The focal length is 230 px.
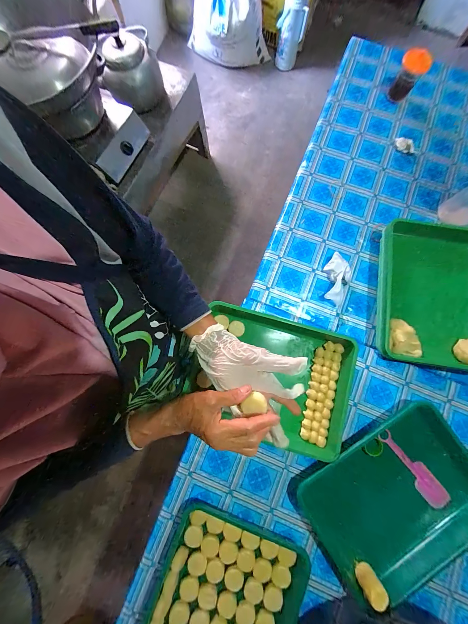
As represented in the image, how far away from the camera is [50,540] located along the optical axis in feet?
3.716

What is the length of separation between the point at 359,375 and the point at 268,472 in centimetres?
31.3

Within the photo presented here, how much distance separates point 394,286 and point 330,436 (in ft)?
1.446

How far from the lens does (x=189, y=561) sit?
472 mm

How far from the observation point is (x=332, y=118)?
28.00 inches

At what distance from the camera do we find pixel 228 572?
469 millimetres

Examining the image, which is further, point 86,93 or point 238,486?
point 86,93

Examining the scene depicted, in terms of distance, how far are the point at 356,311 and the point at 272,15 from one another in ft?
7.091

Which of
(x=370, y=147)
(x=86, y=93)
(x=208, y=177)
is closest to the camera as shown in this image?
(x=370, y=147)

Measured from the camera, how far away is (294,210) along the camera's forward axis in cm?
66.9

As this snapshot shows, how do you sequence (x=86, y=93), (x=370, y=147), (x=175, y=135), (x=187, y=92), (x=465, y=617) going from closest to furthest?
(x=465, y=617) → (x=370, y=147) → (x=86, y=93) → (x=187, y=92) → (x=175, y=135)

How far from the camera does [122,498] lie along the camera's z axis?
3.880 ft

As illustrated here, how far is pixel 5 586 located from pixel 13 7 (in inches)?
90.69

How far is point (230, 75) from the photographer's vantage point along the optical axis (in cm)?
158.8

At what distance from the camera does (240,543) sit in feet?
1.576

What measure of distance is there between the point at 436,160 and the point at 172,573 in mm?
1260

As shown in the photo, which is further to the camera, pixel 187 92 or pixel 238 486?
pixel 187 92

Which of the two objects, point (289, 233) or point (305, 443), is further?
point (289, 233)

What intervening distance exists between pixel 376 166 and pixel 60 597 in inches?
85.56

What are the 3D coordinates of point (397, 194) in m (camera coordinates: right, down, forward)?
(0.480, -0.344, 0.666)

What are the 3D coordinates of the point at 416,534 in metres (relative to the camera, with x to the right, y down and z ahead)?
(0.392, 0.480, 0.488)

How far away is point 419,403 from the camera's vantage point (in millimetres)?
526

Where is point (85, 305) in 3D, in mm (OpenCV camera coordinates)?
(-136, -6, 208)
